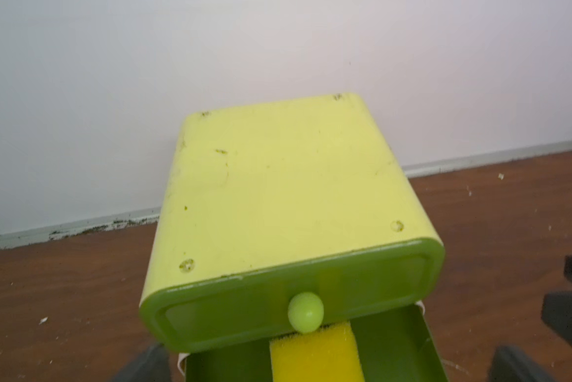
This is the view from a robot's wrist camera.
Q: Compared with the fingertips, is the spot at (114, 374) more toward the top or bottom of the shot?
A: Bottom.
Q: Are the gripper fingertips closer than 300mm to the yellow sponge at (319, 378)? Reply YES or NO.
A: YES.
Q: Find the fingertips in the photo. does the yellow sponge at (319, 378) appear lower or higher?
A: Lower.
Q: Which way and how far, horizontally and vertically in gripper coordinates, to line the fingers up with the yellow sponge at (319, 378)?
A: 6mm to the left, 165mm down.
